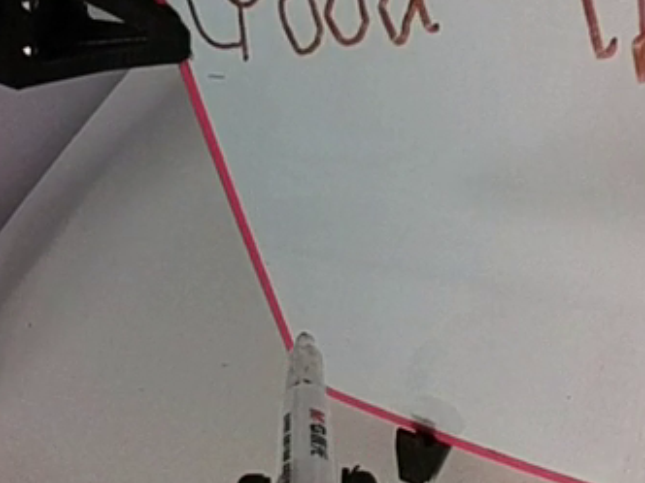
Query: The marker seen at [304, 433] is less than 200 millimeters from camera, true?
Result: yes
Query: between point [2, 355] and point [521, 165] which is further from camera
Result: point [2, 355]
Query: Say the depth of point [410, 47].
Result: 184 millimeters
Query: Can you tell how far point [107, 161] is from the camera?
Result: 608 millimeters
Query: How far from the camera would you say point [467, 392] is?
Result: 270 millimeters
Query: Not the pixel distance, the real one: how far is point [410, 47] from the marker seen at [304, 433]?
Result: 117 millimeters
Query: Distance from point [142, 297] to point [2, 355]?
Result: 164 millimeters
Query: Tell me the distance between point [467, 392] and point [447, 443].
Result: 53 millimeters
